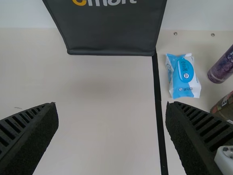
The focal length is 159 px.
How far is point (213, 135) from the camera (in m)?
0.077
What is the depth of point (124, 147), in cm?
41.6
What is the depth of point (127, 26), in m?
0.436
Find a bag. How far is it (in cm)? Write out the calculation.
Pixel: (107, 32)
Opposite edges: (57, 28), (159, 28)
Size in pixels = 159 - 57 = 102 px
True size ≈ 29.1 cm
Depth = focal length · true size / size in pixels = 159 · 29.1 / 102 = 45.4 cm
